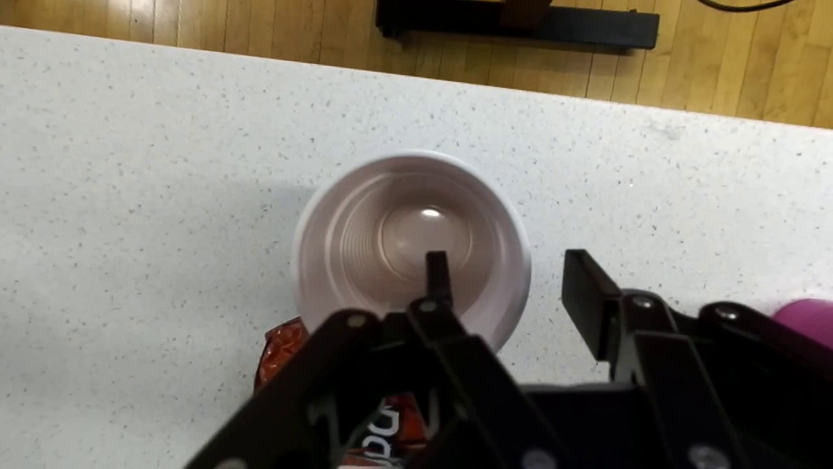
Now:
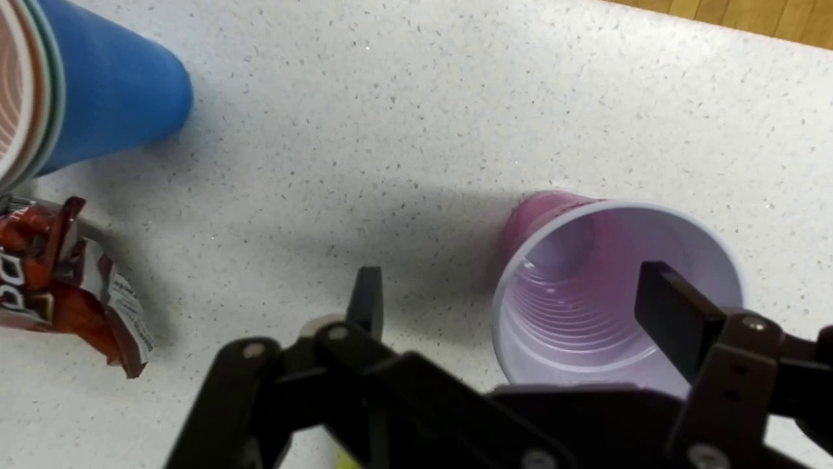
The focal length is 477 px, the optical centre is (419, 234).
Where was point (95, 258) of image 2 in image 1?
hidden
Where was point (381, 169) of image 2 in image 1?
hidden
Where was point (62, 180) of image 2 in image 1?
hidden
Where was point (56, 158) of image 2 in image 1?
hidden
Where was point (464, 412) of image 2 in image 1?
on the gripper
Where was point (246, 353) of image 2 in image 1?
on the gripper
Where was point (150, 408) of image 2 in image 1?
out of view
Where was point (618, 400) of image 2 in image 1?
on the gripper
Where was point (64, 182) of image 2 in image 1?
hidden
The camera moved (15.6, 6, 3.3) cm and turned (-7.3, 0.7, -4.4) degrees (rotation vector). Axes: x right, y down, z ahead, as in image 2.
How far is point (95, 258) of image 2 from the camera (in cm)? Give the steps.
Match in image 1: hidden, so can't triangulate
Estimated depth ≈ 26.8 cm
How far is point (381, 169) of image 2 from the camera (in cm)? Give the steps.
Match in image 1: hidden, so can't triangulate
Estimated depth ≈ 28.9 cm
